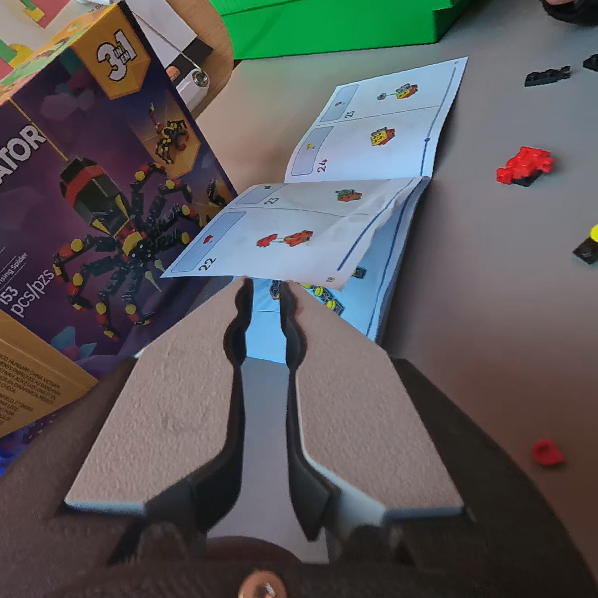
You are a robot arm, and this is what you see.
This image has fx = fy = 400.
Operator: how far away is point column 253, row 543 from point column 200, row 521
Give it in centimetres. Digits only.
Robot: 10.5
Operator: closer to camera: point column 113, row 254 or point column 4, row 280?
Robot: point column 4, row 280
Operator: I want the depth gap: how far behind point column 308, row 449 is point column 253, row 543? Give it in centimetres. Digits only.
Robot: 8.3
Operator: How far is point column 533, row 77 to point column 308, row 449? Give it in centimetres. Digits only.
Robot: 28.7
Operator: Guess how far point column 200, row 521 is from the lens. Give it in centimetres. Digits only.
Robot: 6.9
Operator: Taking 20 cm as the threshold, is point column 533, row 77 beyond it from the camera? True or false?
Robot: true
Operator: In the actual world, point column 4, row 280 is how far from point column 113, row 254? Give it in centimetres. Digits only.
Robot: 5.2
